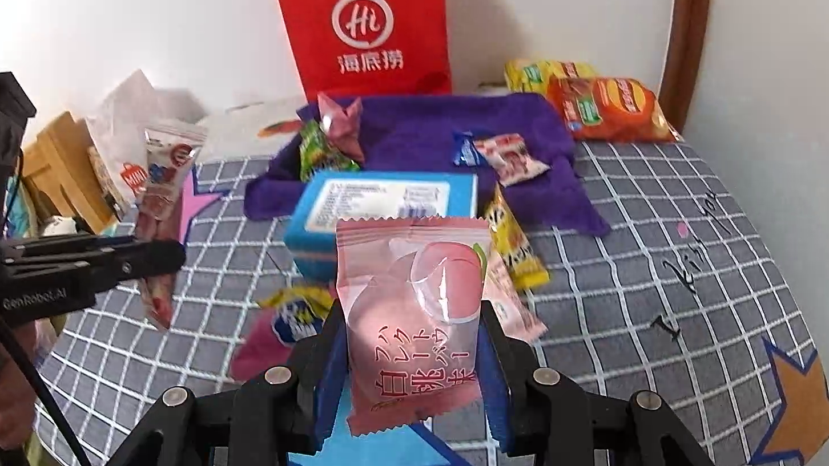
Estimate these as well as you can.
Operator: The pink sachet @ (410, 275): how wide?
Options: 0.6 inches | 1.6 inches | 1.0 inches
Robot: 1.6 inches
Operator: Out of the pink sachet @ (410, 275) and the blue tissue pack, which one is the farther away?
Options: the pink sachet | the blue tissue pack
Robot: the blue tissue pack
